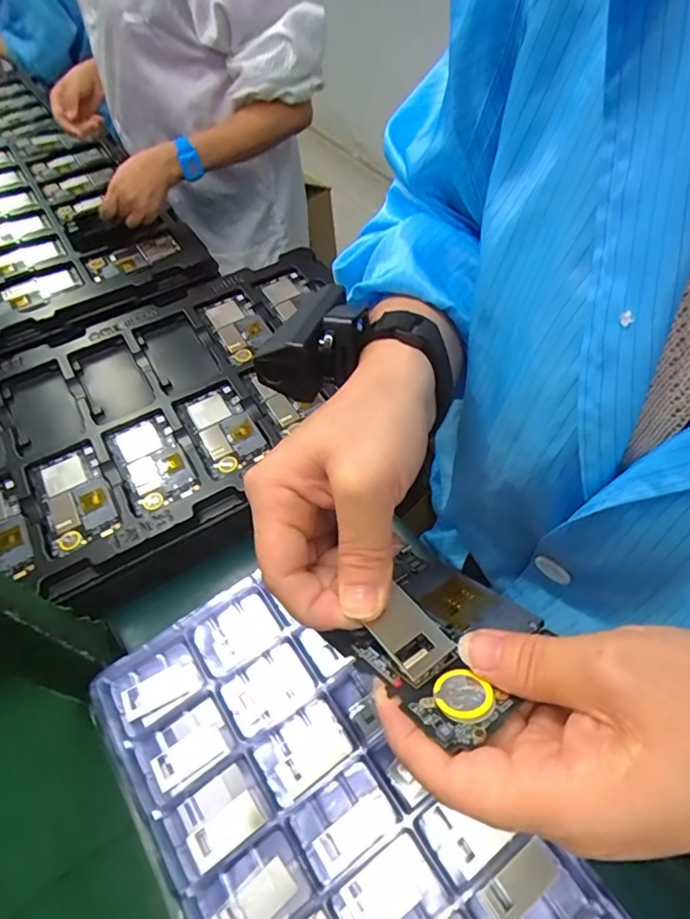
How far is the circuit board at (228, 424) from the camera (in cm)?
58.7
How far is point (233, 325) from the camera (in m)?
0.677
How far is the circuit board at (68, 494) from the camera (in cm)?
53.8
